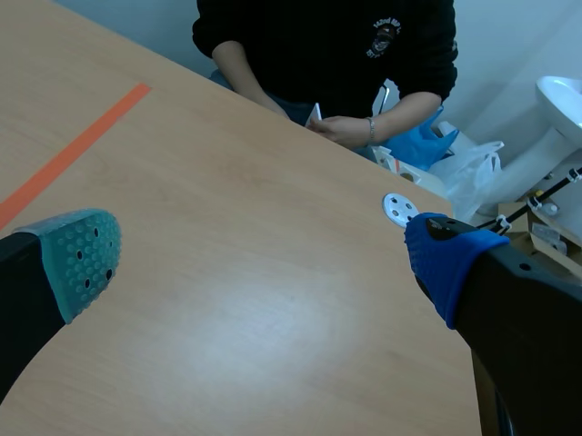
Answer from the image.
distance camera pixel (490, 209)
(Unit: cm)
About 216.7 cm.
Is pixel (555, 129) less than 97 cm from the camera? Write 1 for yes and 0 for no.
0
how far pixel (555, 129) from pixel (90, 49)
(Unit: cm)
About 222.3 cm.
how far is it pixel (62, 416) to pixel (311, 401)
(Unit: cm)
About 22.5 cm.
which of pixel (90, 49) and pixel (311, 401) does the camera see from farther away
Pixel (90, 49).
